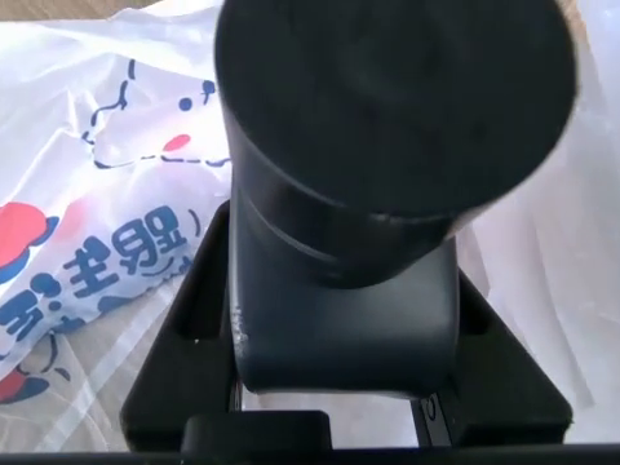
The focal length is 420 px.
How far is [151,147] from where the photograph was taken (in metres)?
0.187

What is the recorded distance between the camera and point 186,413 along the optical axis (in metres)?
0.070

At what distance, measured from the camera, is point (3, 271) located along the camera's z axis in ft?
0.485

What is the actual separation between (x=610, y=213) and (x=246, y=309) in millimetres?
232

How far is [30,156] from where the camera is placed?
0.148 m

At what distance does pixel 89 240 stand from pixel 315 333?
0.508 feet

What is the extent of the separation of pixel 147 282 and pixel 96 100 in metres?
0.091

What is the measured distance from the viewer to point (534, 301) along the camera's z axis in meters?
0.213

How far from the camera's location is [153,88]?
16.8 cm

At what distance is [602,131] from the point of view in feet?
0.727

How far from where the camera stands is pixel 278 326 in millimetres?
71

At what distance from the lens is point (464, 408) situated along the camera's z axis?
7.5 cm

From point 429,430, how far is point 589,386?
0.160m

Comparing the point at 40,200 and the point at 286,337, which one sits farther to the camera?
the point at 40,200

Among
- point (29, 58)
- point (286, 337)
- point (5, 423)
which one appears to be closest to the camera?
point (286, 337)

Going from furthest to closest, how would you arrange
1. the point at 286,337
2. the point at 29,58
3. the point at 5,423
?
the point at 5,423
the point at 29,58
the point at 286,337

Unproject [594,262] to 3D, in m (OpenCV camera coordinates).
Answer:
(0.142, 0.015, 0.221)

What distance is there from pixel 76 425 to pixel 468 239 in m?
0.207

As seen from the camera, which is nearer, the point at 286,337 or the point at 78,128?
the point at 286,337

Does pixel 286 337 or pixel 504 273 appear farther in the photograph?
pixel 504 273

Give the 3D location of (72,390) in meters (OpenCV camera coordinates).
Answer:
(-0.112, 0.075, 0.188)

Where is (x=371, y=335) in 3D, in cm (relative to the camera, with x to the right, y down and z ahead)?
(1.0, 1.7, 7.2)

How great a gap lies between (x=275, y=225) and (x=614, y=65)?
21.6 cm
